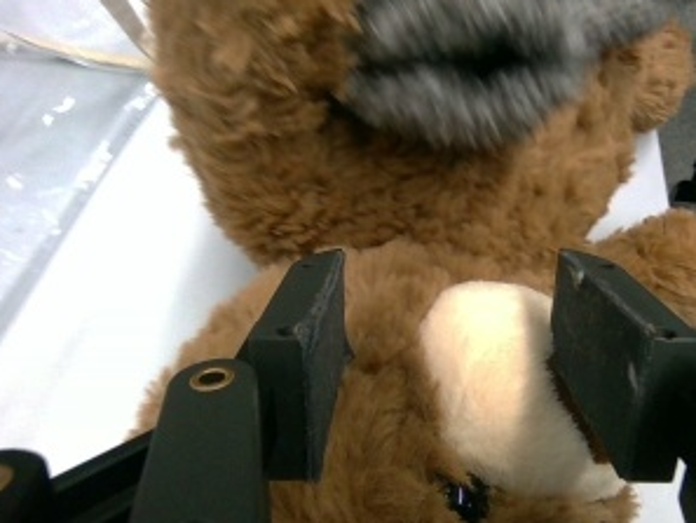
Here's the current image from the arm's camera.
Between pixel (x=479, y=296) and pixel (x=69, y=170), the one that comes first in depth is pixel (x=479, y=296).
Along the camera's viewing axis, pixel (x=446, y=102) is 118 mm out.
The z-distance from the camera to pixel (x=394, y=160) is 151 mm.
